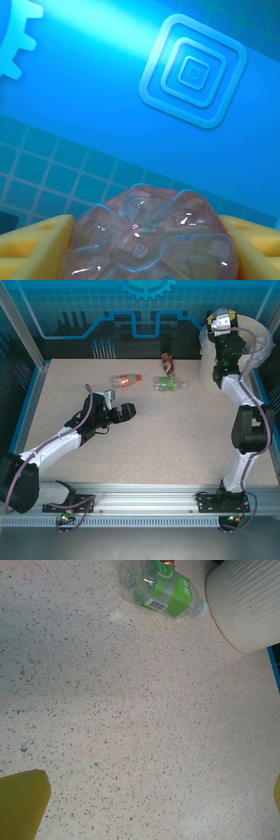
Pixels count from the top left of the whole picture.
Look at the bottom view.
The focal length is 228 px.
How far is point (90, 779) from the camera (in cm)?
23.3
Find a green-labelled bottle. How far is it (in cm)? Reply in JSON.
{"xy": [164, 589], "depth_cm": 31.8}
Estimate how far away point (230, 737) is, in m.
0.421
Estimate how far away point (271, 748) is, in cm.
52.2
